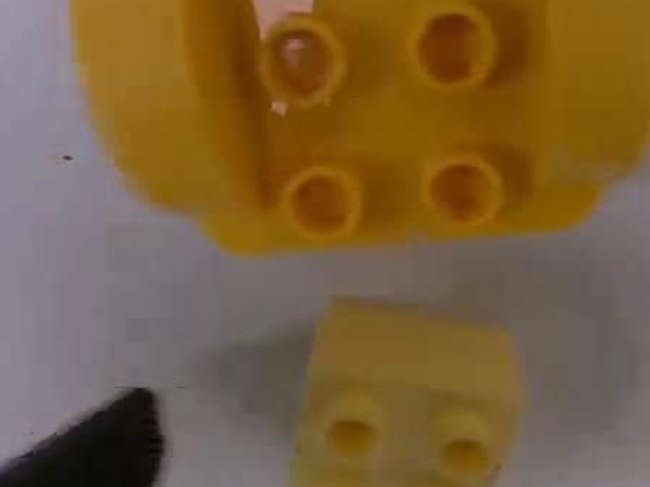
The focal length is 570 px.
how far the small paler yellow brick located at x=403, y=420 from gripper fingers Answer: 13 mm
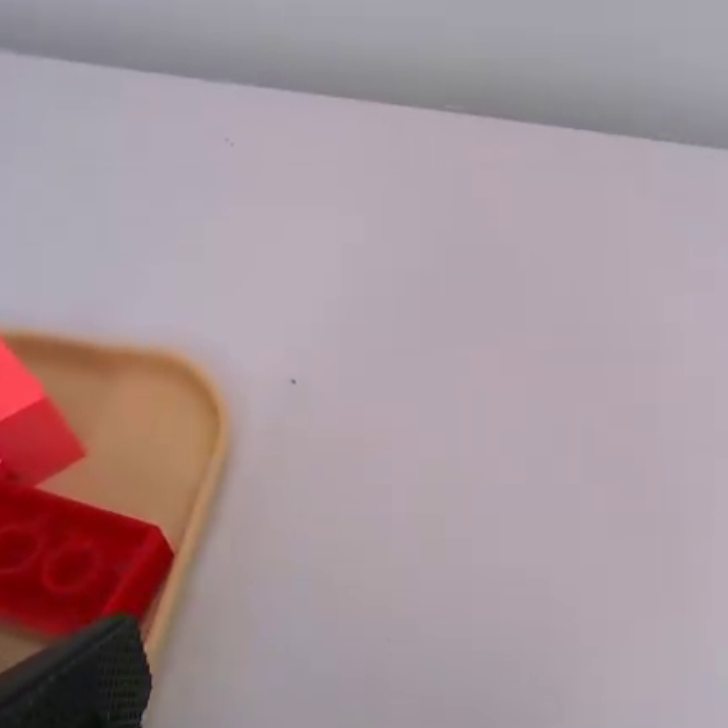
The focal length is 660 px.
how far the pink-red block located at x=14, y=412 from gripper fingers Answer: 155 mm
